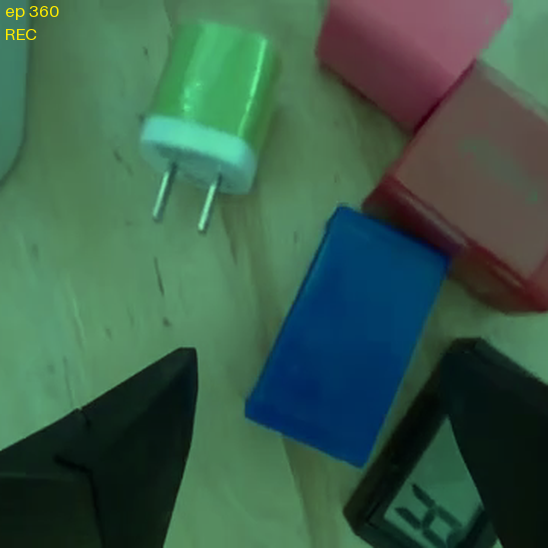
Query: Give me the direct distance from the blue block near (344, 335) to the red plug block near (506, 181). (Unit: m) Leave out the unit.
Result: 0.057
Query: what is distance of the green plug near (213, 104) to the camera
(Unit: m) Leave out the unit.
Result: 0.121
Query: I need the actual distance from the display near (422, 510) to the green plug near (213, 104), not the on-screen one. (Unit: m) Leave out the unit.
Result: 0.117
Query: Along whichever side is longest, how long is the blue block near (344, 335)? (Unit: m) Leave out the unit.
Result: 0.061
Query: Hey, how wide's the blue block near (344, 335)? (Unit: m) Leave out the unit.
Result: 0.034
